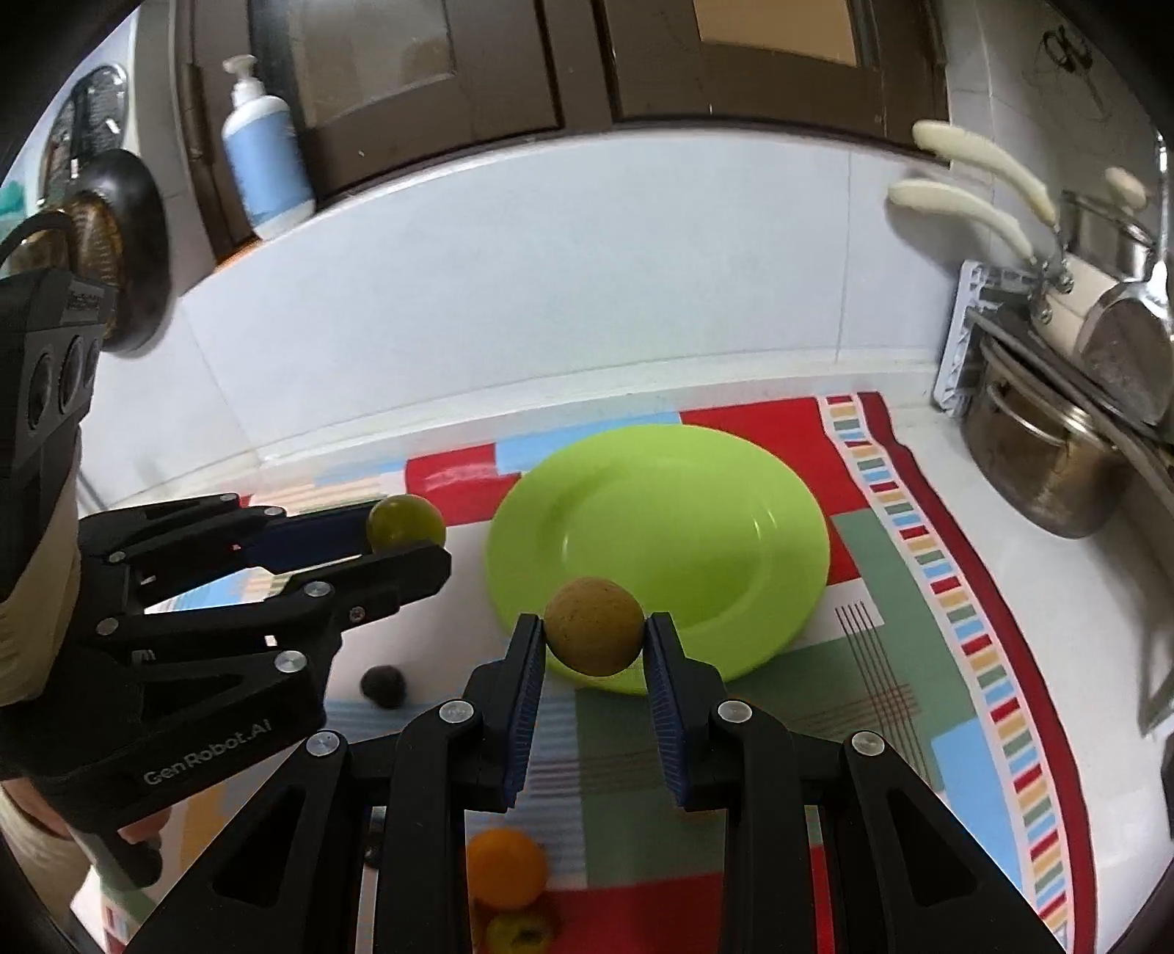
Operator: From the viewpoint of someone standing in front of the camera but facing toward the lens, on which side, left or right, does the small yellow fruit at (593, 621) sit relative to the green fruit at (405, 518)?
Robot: left
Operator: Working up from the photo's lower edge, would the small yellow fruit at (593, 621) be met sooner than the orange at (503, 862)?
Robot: no
